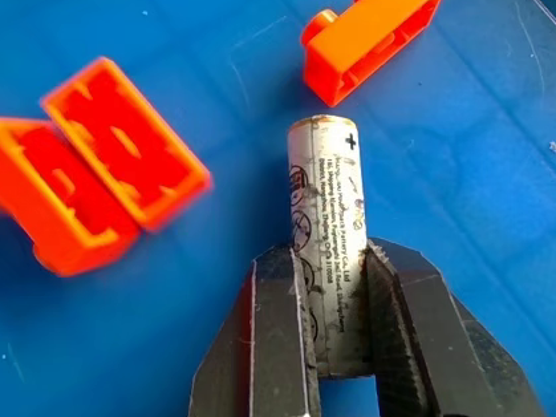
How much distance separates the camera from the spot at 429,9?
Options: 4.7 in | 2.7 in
4.7 in
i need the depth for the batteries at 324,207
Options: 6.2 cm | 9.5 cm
9.5 cm
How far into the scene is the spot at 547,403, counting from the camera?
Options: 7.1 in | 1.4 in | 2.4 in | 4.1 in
4.1 in
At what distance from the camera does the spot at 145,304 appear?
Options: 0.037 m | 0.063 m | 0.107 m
0.107 m
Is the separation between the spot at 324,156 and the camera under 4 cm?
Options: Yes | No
No
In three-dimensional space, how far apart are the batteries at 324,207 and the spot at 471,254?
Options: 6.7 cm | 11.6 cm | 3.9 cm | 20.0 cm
3.9 cm
